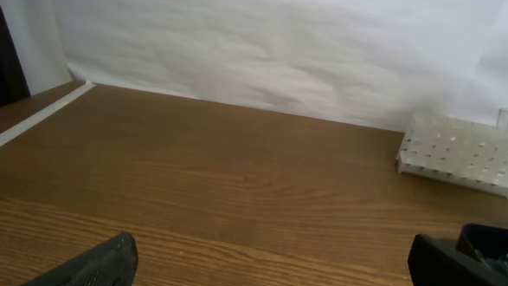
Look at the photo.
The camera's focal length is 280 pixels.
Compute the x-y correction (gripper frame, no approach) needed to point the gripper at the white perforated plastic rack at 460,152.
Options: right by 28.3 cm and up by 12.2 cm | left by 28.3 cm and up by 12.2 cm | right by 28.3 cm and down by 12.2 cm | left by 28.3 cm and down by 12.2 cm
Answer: right by 28.3 cm and down by 12.2 cm
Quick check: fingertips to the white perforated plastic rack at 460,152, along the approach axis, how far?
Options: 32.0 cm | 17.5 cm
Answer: 32.0 cm
